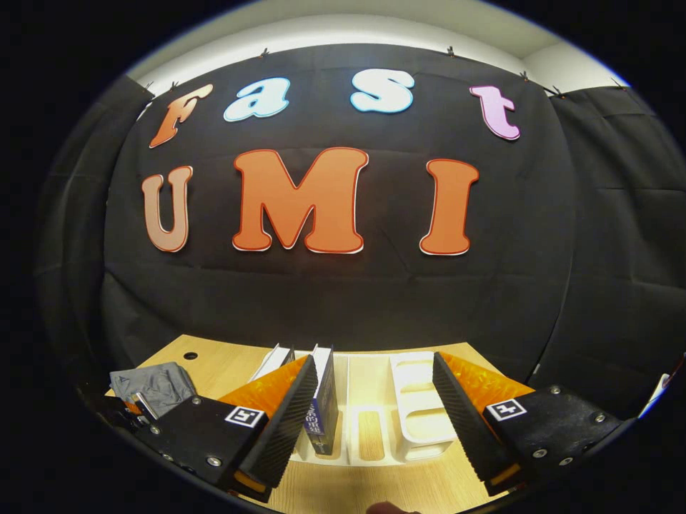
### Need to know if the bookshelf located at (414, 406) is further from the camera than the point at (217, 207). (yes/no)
no

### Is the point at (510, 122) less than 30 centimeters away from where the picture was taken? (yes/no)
no

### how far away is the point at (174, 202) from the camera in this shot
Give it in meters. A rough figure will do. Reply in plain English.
The distance from the camera to the point at (174, 202) is 0.57 meters.

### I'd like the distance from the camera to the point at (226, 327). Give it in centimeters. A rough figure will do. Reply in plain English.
From the lens, the point at (226, 327) is about 68 centimeters away.

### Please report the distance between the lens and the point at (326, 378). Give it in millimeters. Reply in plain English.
Measured from the camera, the point at (326, 378) is 281 millimeters away.

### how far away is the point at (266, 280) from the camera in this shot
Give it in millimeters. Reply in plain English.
Measured from the camera, the point at (266, 280) is 623 millimeters away.

